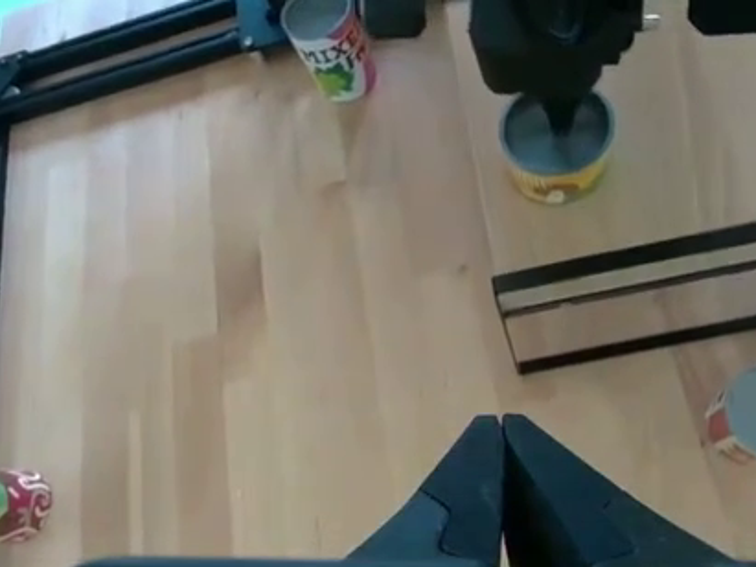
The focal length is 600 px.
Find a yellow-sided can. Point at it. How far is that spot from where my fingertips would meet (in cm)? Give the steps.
Where the fingertips would meet: at (494, 442), depth ≈ 11.0 cm
Yellow-sided can: at (554, 162), depth ≈ 33.4 cm
Forward = object depth - fingertip depth = 33.4 - 11.0 = 22.4 cm
Right of the fingertips ≈ 5.5 cm
Down from the fingertips ≈ -11.7 cm
Distance = √(forward² + right² + down²) = √(22.4² + 5.5² + (-11.7)²) = 25.9 cm
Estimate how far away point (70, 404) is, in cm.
55.2
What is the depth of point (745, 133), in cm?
34.7
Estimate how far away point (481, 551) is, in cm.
6.0
